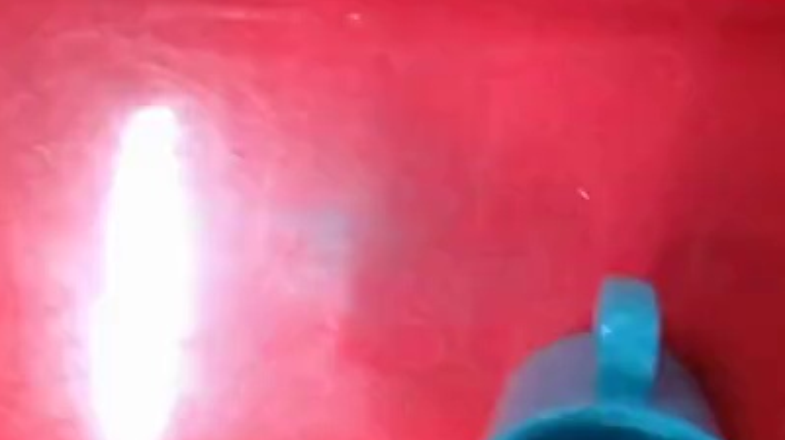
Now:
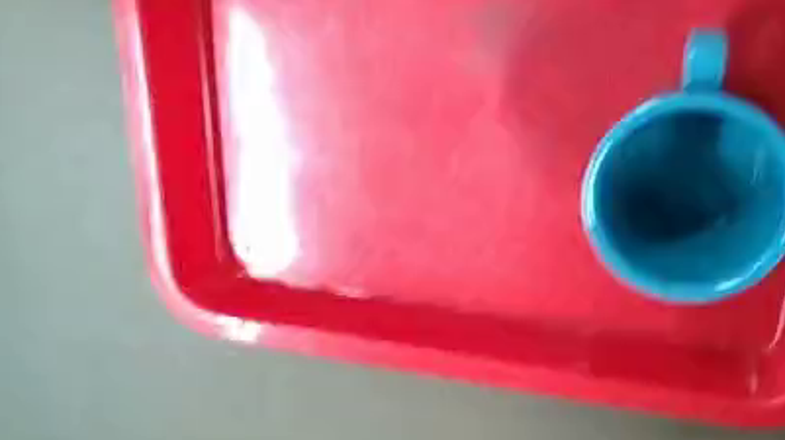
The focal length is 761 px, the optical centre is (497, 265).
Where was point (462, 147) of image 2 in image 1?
[287, 398]
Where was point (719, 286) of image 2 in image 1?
out of view
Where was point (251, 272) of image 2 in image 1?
out of view
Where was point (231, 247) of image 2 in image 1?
out of view
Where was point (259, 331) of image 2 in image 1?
out of view
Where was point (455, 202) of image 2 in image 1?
out of view
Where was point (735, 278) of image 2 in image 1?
out of view
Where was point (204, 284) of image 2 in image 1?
out of view
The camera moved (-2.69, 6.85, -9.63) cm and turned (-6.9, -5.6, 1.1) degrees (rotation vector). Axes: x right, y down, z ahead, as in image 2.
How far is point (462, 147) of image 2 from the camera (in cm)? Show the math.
Same point in image 1: (287, 398)
Lens distortion: small
Corrected for the turn = (287, 398) rotated by (6.9, 5.6, -1.1) degrees = (369, 306)
Parallax in y = 306 − 147 = 159 px
Pixels from centre = 306 − 265 = 41 px
Depth = (focal length × move down − pixels from centre × move ahead) / parallax = (761 × 6.85 − 41 × (-9.63)) / 159 = (5212.85 − (-394.83)) / 159 = 5607.68 / 159 = 35.3 cm
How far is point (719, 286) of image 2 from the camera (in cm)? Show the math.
Same point in image 1: out of view, so can't triangulate
Estimated depth ≈ 28.1 cm
